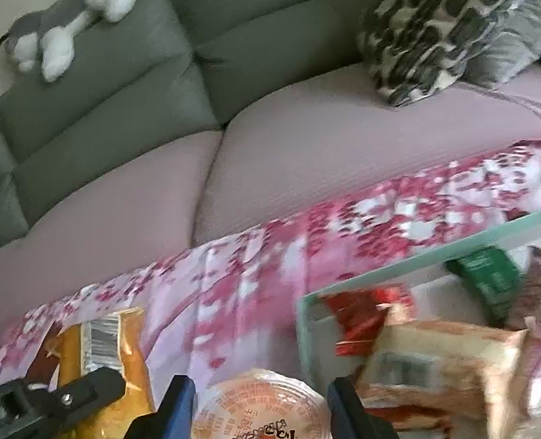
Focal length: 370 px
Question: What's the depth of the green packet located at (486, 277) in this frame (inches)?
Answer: 9.0 in

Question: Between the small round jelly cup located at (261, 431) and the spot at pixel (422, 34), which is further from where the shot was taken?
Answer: the spot at pixel (422, 34)

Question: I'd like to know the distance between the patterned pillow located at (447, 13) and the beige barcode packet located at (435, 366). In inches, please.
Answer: 20.4 in

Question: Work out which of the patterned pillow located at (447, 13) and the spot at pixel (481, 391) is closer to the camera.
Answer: the spot at pixel (481, 391)

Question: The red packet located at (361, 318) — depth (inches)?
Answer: 9.1 in

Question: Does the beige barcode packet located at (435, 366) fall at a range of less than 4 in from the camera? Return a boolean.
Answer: false

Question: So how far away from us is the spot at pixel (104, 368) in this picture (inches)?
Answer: 6.2 in

